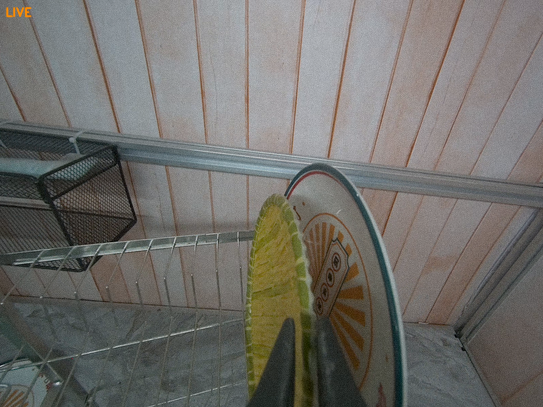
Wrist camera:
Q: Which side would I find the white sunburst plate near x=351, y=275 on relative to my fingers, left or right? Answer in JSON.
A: {"result": "right"}
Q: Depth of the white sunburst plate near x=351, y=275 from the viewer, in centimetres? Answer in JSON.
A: {"result_cm": 14.7}
